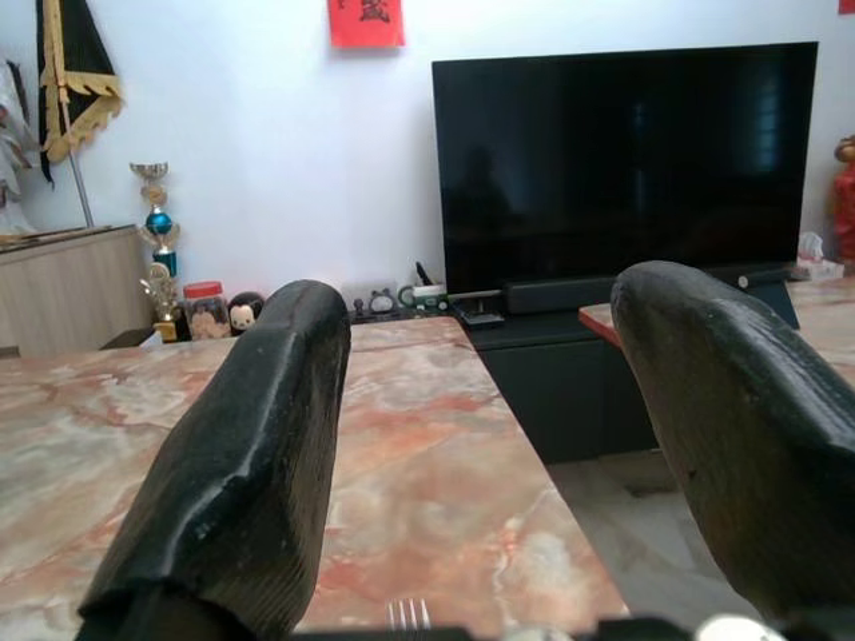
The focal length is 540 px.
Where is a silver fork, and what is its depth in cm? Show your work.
Pixel: (408, 613)
Endpoints: (388, 614), (428, 614)
Size in pixels = 428 − 388 = 40 px
True size ≈ 2.4 cm
Distance from the camera = focal length × true size / size in pixels = 540 × 2.4 / 40 = 32.4 cm
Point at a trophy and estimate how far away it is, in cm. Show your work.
Pixel: (162, 233)
Endpoints: (150, 164), (164, 265)
Size in pixels = √((164 − 150)² + (265 − 164)²) = 102 px
True size ≈ 27.9 cm
Distance from the camera = focal length × true size / size in pixels = 540 × 27.9 / 102 = 147.7 cm
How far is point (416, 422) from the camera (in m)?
0.558
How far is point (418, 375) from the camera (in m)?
0.690
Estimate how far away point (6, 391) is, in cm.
75.4
